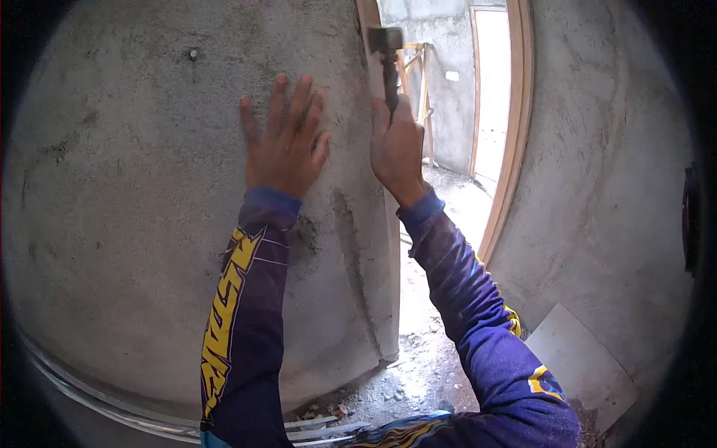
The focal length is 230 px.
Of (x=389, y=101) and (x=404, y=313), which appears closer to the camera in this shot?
(x=389, y=101)

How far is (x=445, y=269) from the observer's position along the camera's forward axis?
283mm

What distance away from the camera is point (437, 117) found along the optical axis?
7.727 feet

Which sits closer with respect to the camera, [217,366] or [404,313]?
[217,366]

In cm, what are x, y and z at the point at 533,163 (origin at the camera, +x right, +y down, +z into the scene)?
(86.6, -26.7, 80.0)

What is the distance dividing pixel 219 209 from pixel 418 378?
4.899 ft

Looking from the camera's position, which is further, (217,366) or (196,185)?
(196,185)

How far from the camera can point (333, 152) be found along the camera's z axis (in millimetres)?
357

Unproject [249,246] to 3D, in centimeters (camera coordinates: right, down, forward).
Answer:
(-13.2, 3.5, 27.7)

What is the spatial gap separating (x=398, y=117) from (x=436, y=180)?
2.567 metres

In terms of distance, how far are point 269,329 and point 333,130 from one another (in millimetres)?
307

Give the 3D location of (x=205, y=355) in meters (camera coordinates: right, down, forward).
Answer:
(-0.181, 0.169, 0.205)

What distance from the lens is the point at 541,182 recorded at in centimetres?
80.4

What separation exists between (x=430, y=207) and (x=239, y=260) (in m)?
0.254

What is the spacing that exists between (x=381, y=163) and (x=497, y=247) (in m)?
1.291

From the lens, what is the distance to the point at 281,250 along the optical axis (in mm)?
302

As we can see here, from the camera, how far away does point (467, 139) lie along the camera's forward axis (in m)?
2.191

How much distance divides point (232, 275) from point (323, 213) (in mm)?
203

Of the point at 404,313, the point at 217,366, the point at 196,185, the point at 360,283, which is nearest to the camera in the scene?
the point at 217,366

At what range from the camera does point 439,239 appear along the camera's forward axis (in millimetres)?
281

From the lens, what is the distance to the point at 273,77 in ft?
0.813

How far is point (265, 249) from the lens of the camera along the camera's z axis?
0.929 feet

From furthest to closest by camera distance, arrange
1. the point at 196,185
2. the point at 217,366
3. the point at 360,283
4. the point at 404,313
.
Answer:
the point at 404,313 > the point at 360,283 > the point at 196,185 > the point at 217,366
